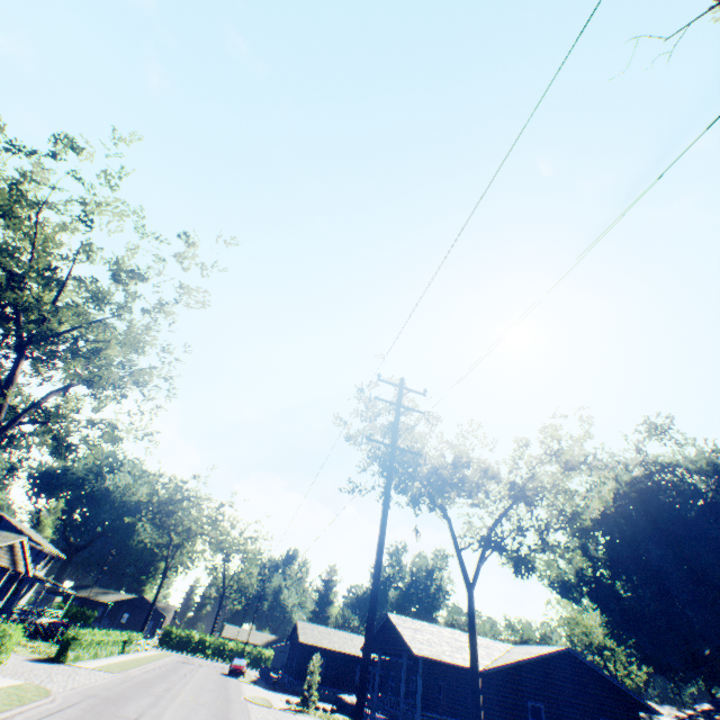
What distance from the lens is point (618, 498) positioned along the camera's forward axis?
35.8m

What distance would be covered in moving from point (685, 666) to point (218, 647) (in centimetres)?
6860

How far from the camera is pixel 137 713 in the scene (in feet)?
52.4

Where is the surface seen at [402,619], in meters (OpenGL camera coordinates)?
(3.07, -18.89, -26.22)

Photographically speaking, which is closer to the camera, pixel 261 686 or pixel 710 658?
pixel 710 658

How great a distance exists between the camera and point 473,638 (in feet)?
56.1

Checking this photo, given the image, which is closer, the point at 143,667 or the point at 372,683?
the point at 143,667

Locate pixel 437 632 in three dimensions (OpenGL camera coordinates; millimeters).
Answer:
(5469, -19360, -25547)

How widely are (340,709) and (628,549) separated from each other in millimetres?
29226

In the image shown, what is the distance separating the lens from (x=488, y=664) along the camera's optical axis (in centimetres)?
2267

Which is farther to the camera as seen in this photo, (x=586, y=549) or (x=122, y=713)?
(x=586, y=549)

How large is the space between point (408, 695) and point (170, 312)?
36202 mm

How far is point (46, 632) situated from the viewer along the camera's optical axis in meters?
33.0

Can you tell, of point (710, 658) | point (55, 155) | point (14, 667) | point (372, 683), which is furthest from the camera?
point (372, 683)

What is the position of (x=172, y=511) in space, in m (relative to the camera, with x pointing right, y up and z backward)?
(-28.70, -23.18, -55.16)

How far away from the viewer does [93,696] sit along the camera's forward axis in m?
17.1

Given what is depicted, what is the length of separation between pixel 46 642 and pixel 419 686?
35055 mm

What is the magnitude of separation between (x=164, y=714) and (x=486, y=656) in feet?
62.6

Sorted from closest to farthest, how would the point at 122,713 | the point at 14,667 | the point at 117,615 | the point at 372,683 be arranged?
the point at 122,713
the point at 14,667
the point at 372,683
the point at 117,615

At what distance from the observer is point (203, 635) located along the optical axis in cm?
6525

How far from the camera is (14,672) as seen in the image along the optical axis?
60.5 ft

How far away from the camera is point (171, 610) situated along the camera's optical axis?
3014 inches

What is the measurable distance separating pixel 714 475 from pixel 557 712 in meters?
25.9
